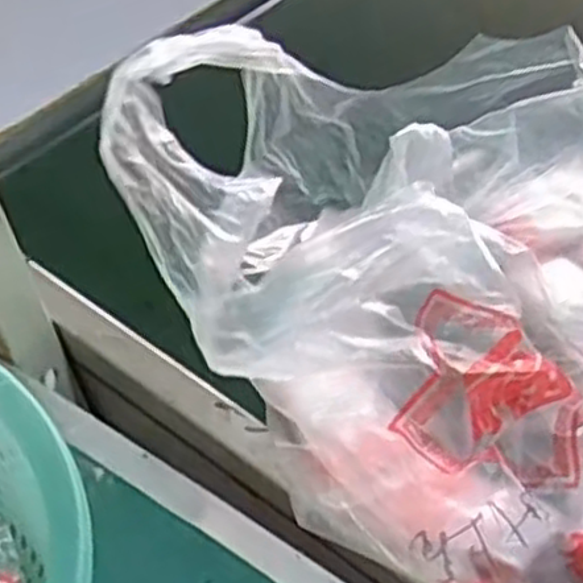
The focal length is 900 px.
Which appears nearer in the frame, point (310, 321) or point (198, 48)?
point (310, 321)

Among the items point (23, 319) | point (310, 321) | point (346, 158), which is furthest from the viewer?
point (346, 158)

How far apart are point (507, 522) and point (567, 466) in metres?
0.054

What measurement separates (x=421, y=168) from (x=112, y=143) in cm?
16.4

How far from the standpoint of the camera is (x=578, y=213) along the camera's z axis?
1.866 ft

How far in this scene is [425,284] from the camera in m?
0.432

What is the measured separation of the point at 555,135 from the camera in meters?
0.561

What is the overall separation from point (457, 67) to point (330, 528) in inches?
12.29

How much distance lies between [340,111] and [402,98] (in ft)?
0.162

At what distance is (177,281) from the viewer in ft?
1.355

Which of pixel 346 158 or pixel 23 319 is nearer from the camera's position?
pixel 23 319

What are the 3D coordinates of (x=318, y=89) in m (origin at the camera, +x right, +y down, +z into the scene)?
(0.018, -0.120, 0.550)

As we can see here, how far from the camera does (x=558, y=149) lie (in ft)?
1.843

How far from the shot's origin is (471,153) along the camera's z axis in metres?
0.566

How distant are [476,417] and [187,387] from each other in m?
0.171

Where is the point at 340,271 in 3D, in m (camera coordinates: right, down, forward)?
(0.023, -0.009, 0.415)

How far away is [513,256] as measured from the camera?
491mm

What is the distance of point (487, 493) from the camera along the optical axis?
1.351 feet

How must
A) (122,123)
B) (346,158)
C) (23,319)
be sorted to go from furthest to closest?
(346,158), (23,319), (122,123)

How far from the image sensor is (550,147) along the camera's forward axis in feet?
1.848

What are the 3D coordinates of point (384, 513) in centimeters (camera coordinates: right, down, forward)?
(4.5, 10.6, 42.4)

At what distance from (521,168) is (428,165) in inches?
3.68
